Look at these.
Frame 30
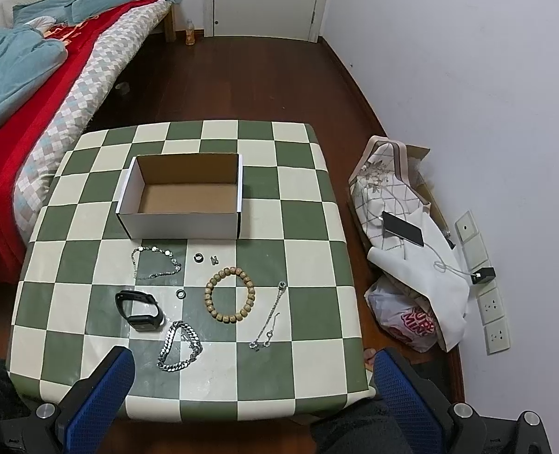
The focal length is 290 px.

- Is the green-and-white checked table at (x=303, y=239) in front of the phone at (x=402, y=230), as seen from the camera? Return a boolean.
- True
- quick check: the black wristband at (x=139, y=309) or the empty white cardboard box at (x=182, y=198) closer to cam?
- The black wristband
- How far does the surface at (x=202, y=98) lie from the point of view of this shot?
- 1371 mm
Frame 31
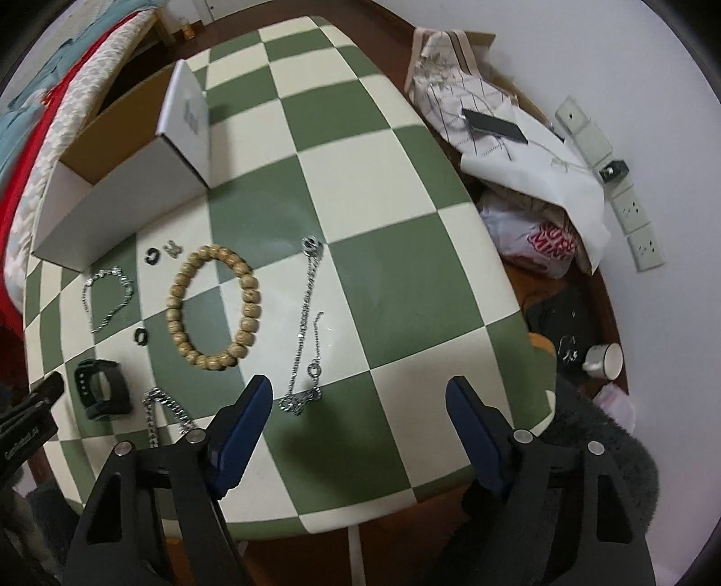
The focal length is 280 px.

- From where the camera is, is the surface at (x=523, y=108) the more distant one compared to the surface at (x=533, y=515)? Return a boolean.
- True
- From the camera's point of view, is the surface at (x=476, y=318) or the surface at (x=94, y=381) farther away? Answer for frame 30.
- The surface at (x=476, y=318)
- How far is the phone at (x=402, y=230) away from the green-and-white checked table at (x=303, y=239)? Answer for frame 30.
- 480 mm
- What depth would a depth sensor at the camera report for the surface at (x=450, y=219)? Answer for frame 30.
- 856 mm
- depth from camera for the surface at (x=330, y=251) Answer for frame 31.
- 164 mm
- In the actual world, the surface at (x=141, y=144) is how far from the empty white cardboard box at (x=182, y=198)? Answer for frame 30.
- 183 mm
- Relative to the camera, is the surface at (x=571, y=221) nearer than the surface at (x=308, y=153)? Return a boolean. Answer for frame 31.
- False
